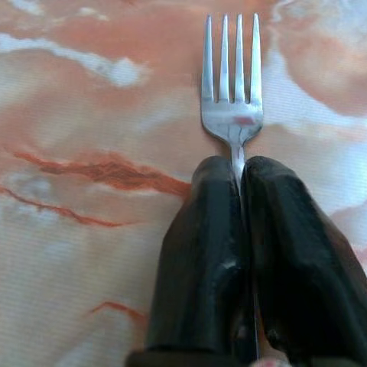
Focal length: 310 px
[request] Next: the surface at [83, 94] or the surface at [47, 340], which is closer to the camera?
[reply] the surface at [47, 340]
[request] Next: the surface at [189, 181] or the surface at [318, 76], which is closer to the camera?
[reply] the surface at [189, 181]
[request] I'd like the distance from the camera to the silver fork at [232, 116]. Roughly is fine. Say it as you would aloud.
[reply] one hundred twenty-two millimetres
